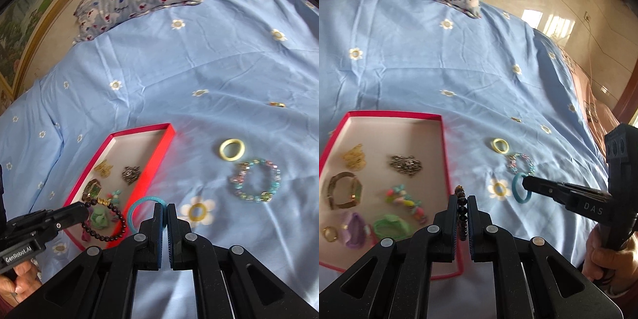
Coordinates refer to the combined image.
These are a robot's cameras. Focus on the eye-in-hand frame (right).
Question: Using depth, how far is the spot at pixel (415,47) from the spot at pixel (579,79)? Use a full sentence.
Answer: The vector from the spot at pixel (415,47) to the spot at pixel (579,79) has a length of 1042 millimeters.

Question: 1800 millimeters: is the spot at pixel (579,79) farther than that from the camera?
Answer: No.

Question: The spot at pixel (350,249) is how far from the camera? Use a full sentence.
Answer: The spot at pixel (350,249) is at a depth of 108 millimeters.

